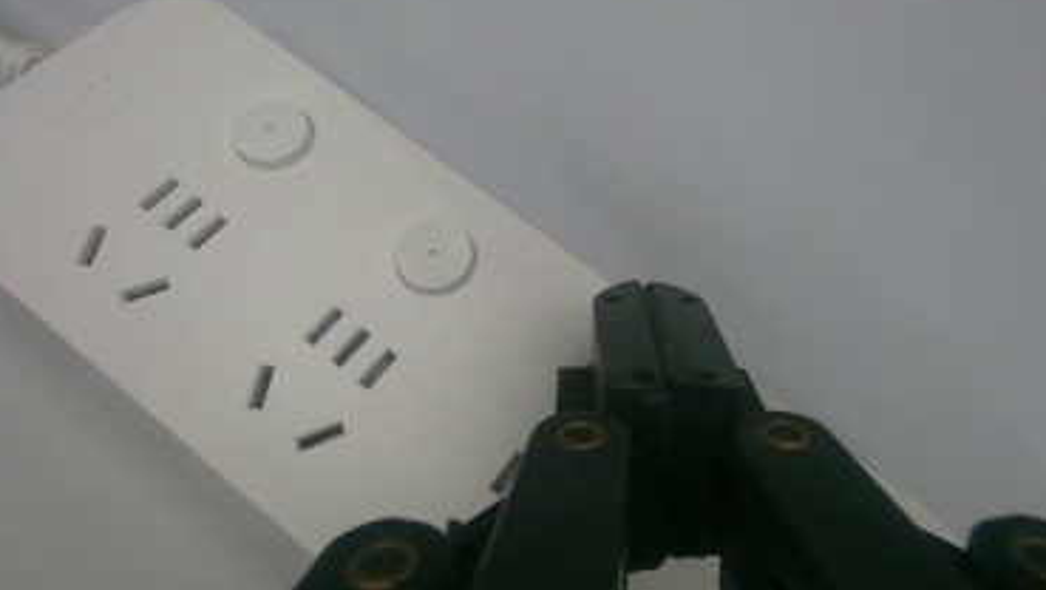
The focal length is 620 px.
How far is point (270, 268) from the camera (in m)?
0.11
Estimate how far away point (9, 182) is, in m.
0.11
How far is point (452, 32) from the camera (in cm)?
17.2
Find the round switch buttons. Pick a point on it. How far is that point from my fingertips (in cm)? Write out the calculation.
Where the fingertips would meet: at (623, 333), depth ≈ 11.2 cm
Round switch buttons: at (435, 256), depth ≈ 11.2 cm
Forward = object depth − fingertip depth = 11.2 − 11.2 = 0.0 cm
Right of the fingertips ≈ -3.4 cm
Down from the fingertips ≈ -1.4 cm
Total distance = √(forward² + right² + down²) = √(0.0² + (-3.4)² + (-1.4)²) = 3.7 cm
